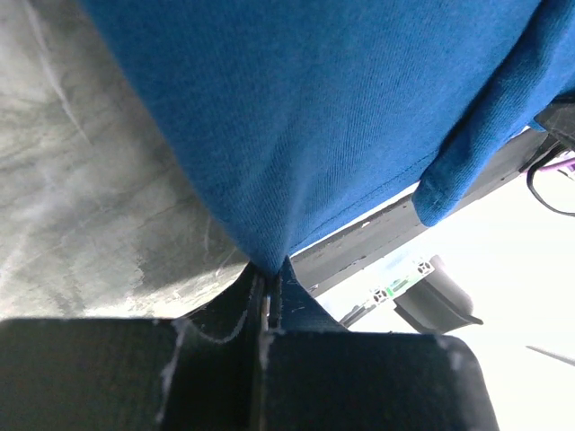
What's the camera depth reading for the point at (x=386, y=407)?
Around 2.9 centimeters
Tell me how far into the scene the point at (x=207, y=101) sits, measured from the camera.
Around 6.5 centimeters
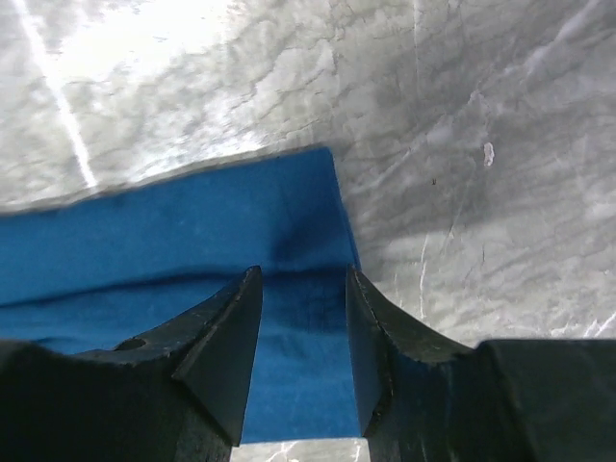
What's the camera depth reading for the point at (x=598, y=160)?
Around 13.4 centimeters
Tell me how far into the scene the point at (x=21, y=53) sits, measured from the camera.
Around 12.8 centimeters
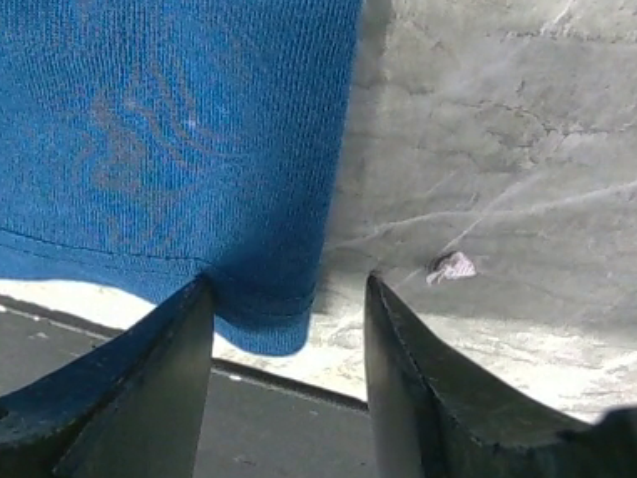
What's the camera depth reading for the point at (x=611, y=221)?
Around 11.5 centimeters
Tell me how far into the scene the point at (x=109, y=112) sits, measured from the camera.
Around 11.5 centimeters
